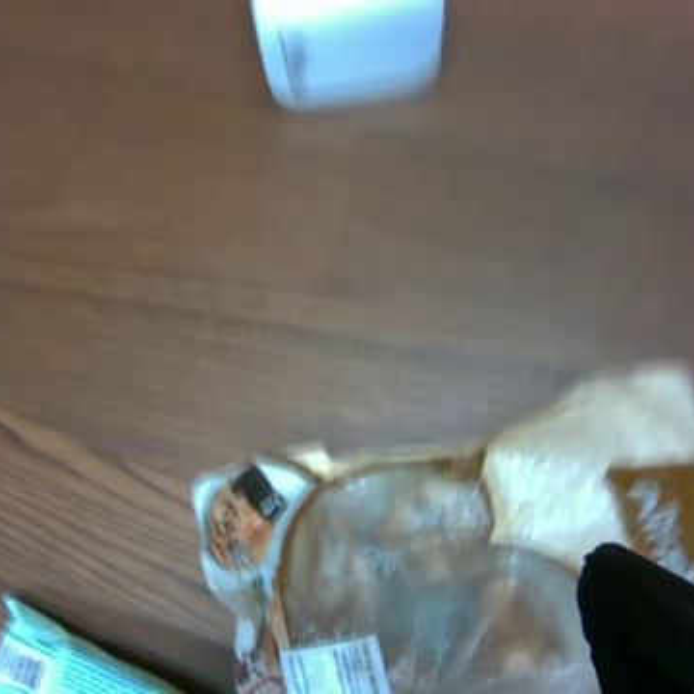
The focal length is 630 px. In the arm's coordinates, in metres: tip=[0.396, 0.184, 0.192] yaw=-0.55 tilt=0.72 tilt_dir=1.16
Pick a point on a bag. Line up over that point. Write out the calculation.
Bag: at (442, 567)
Where the gripper would land: (332, 543)
Error right in the image ≈ 0.043 m
Error up in the image ≈ -0.009 m
Image right, in the arm's axes = (cos(yaw), sin(yaw)) = (cos(-0.55), sin(-0.55)) = (0.853, -0.523)
Image up, in the arm's axes = (-sin(yaw), cos(yaw)) = (0.523, 0.853)
Move = error right × image right + error up × image up = 0.043 × (0.853, -0.523) + (-0.009) × (0.523, 0.853) = (0.032, -0.030) m
New position = tip + move = (0.396, 0.184) + (0.032, -0.030) = (0.428, 0.154) m
Length of the move = √(0.032² + (-0.030)²) = 0.044 m
Already lined up (within 0.02 m)? 0.044 ≥ 0.02, so no
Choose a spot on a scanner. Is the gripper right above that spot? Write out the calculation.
Scanner: at (346, 49)
Where the gripper would land: (332, 543)
Error right in the image ≈ 0.011 m
Error up in the image ≈ 0.231 m
Image right, in the arm's axes = (cos(yaw), sin(yaw)) = (cos(-0.55), sin(-0.55)) = (0.853, -0.523)
Image up, in the arm's axes = (-sin(yaw), cos(yaw)) = (0.523, 0.853)
Move = error right × image right + error up × image up = 0.011 × (0.853, -0.523) + 0.231 × (0.523, 0.853) = (0.130, 0.191) m
New position = tip + move = (0.396, 0.184) + (0.130, 0.191) = (0.526, 0.375) m
Length of the move = √(0.130² + 0.191²) = 0.231 m
Lined up (within 0.02 m)? 0.231 ≥ 0.02, so no
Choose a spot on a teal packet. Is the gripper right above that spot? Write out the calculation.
Teal packet: at (66, 662)
Where the gripper would land: (332, 543)
Error right in the image ≈ -0.115 m
Error up in the image ≈ -0.050 m
Image right, in the arm's axes = (cos(yaw), sin(yaw)) = (cos(-0.55), sin(-0.55)) = (0.853, -0.523)
Image up, in the arm's axes = (-sin(yaw), cos(yaw)) = (0.523, 0.853)
Move = error right × image right + error up × image up = -0.115 × (0.853, -0.523) + (-0.050) × (0.523, 0.853) = (-0.124, 0.017) m
New position = tip + move = (0.396, 0.184) + (-0.124, 0.017) = (0.272, 0.201) m
Length of the move = √((-0.124)² + 0.017²) = 0.125 m
Lined up (within 0.02 m)? 0.125 ≥ 0.02, so no
